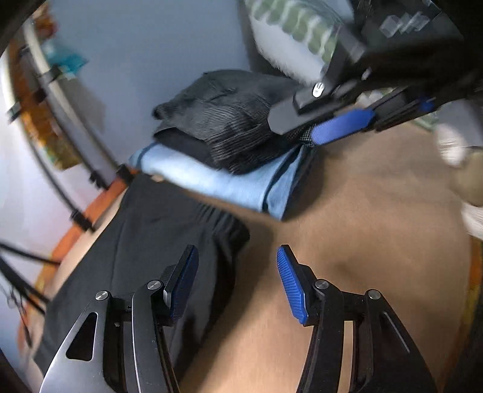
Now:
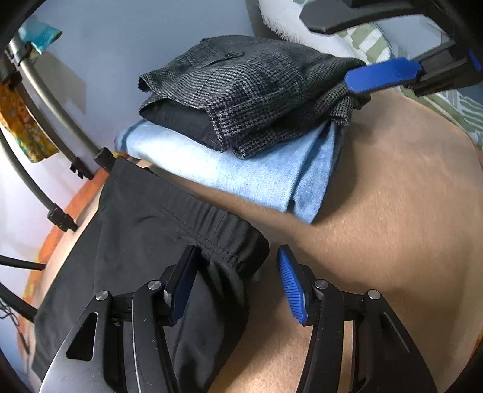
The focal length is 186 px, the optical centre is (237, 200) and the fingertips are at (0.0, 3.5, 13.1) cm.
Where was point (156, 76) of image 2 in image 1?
[168, 108]
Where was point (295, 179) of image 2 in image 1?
[267, 188]
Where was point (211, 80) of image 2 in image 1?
[209, 118]
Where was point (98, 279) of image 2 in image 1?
[118, 267]
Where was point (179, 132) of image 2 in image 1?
[186, 154]
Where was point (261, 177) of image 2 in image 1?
[244, 187]
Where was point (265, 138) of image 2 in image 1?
[248, 160]
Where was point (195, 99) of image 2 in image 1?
[198, 132]
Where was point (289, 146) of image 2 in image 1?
[265, 165]
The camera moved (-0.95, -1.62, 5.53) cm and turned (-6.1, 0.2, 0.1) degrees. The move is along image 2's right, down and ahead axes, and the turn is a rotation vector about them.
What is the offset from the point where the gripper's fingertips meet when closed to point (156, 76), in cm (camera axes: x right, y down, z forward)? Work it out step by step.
Match in image 1: (168, 108)
Lens distortion: too large to triangulate
Depth by eye ≈ 16.9 cm
Right of the camera ≈ -9.6 cm
Down from the camera ≈ -14.7 cm
From the fingertips = (right, down, depth) − fingertips = (-9.6, -14.7, 16.9) − (0.0, 3.5, 13.1) = (-9.6, -18.2, 3.8) cm
Between the fingers? no
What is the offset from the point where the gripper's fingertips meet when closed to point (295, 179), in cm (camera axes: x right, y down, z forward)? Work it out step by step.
Match in image 1: (267, 188)
Lens distortion: small
Without the rotation = (267, 188) rotated by (6.1, -0.2, -0.1) degrees = (267, 168)
Disparity in x = 267 − 295 = -28 px
Pixels from centre = 267 − 237 = 30 px
Depth = (focal length × move right − pixels from centre × move ahead) / disparity = (186 × (-0.95) − 30 × 5.53) / (-28) = (-176.7 − 165.9) / (-28) = -342.6 / (-28) = 12.2 cm
Right of the camera = (x − centre x) × depth / focal length = (295 − 237) × 12.2 / 186 = 3.8 cm
Down from the camera = (y − centre y) × depth / focal length = (179 − 200) × 12.2 / 186 = -1.4 cm
From the fingertips = (right, down, depth) − fingertips = (3.8, -1.4, 12.2) − (0.0, 3.5, 13.1) = (3.8, -4.9, -0.9) cm
Between the fingers? no
